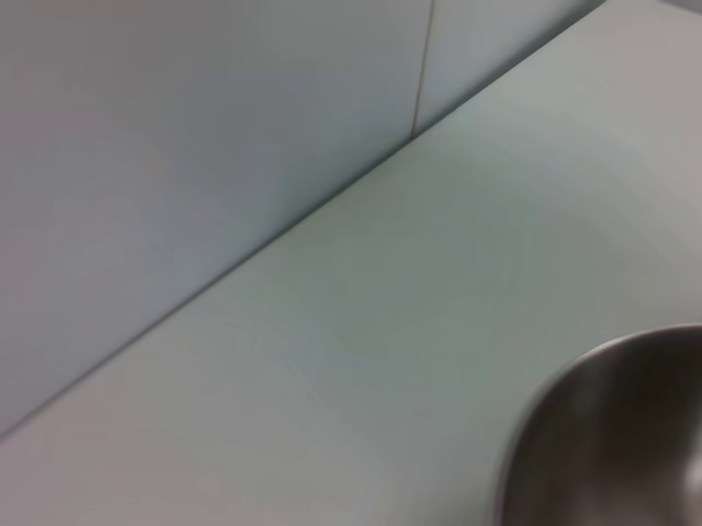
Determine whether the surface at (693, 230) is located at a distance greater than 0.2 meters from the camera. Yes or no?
Yes.
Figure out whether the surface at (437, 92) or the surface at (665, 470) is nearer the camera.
surface at (665, 470)
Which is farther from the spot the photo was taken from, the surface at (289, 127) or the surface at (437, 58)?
surface at (437, 58)
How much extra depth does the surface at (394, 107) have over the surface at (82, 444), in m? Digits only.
0.141
